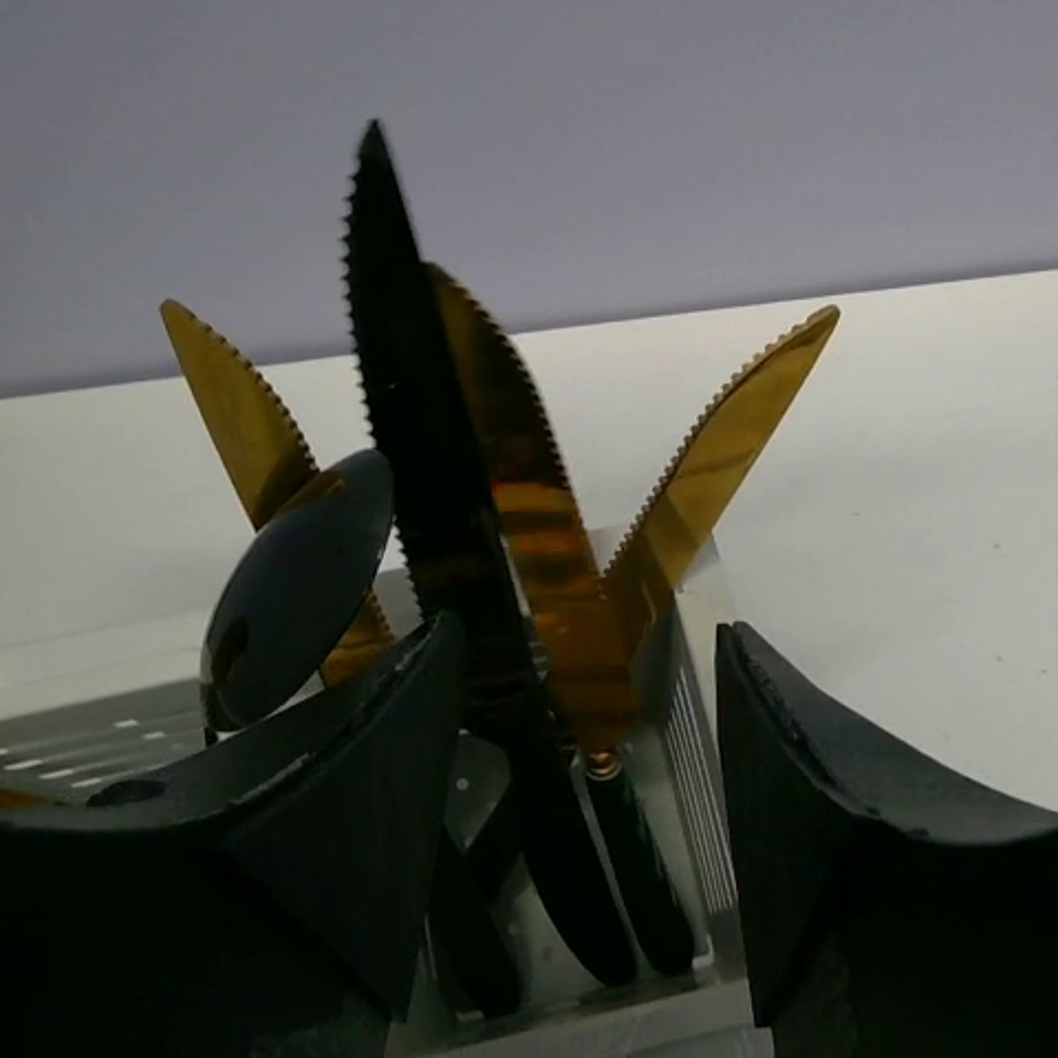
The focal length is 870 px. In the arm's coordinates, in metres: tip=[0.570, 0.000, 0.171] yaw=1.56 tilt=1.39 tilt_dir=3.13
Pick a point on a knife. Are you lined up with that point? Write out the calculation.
Knife: at (419, 424)
Where the gripper would land, going straight down: (589, 658)
Offset right in the picture ≈ -0.025 m
Offset up in the picture ≈ 0.023 m
Picture right, in the arm's axes = (cos(yaw), sin(yaw)) = (cos(1.56), sin(1.56)) = (0.011, 1.000)
Picture up, in the arm's axes = (-sin(yaw), cos(yaw)) = (-1.000, 0.011)
Move = offset right × picture right + offset up × picture up = -0.025 × (0.011, 1.000) + 0.023 × (-1.000, 0.011) = (-0.023, -0.025) m
Goal = tip + move = (0.570, 0.000) + (-0.023, -0.025) = (0.547, -0.025) m
Distance to move = √((-0.023)² + (-0.025)²) = 0.034 m
Lined up (within 0.02 m)? 0.034 ≥ 0.02, so no
